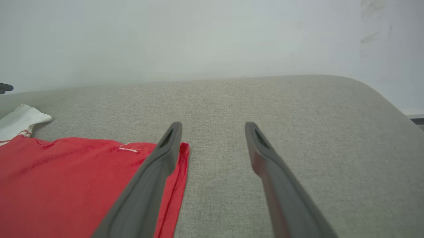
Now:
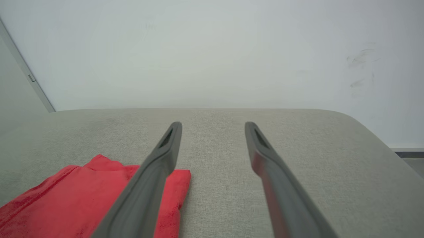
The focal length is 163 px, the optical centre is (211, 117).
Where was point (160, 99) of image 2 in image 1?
[118, 73]
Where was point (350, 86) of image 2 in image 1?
[360, 42]
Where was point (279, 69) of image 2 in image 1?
[270, 21]
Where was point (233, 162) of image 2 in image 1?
[198, 174]
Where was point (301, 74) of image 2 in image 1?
[300, 27]
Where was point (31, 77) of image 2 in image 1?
out of view
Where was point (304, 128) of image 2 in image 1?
[306, 106]
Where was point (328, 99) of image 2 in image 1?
[332, 61]
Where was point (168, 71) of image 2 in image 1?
[120, 32]
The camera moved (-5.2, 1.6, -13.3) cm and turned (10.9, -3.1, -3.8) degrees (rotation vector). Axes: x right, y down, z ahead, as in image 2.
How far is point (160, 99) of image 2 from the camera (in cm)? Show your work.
Same point in image 1: (118, 73)
Lens distortion: small
With the camera's turn undone = (118, 73) rotated by (-10.9, 3.1, 3.8) degrees = (134, 100)
Disparity in x = 134 - 160 = -26 px
Pixels from centre = 134 - 211 = -77 px
Depth = (focal length * move right - pixels from centre * move ahead) / disparity = (163 * (-5.2) - (-77) * (-13.3)) / (-26) = (-847.6 - 1024.1) / (-26) = -1871.7 / (-26) = 72.0 cm
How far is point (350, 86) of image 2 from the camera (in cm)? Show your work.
Same point in image 1: (360, 42)
Lens distortion: too large to triangulate
Depth by eye ≈ 58.1 cm
